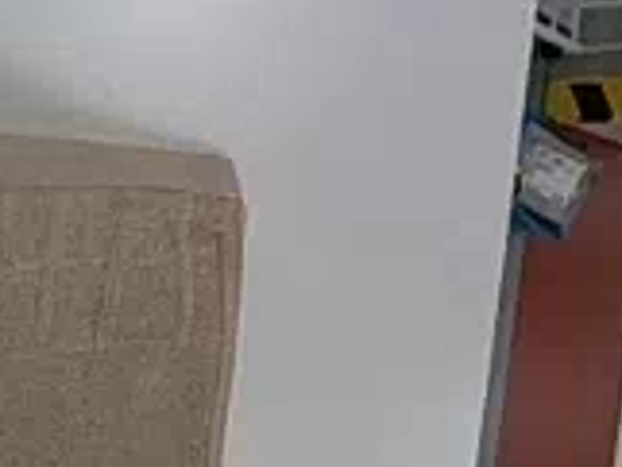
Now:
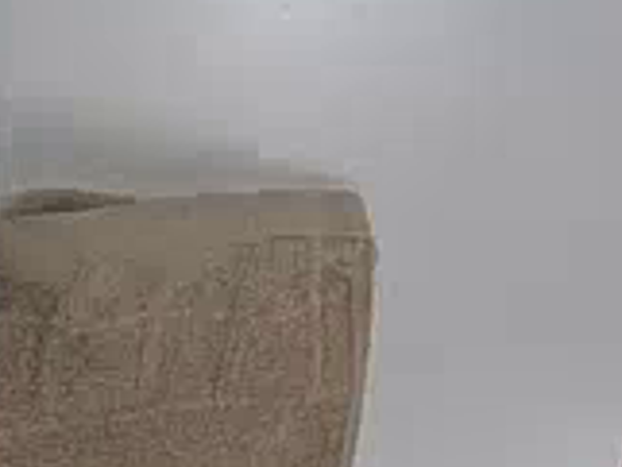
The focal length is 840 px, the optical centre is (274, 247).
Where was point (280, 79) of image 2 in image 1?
[148, 51]
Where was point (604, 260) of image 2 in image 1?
[456, 223]
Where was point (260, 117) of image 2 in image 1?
[131, 86]
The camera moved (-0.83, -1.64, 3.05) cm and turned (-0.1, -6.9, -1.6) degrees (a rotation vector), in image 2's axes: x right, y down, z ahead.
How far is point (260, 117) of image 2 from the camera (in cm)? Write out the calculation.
In image 1: (131, 86)
Lens distortion: small
Without the rotation = (131, 86) rotated by (0.1, 6.9, 1.6) degrees = (238, 84)
Shift in y = 84 - 117 = -33 px
Pixels from centre = 84 - 247 = -163 px
Depth = (focal length * move down - pixels from centre * move ahead) / shift = (840 * (-1.64) - (-163) * 3.05) / (-33) = (-1377.6 - (-497.15)) / (-33) = -880.45 / (-33) = 26.7 cm
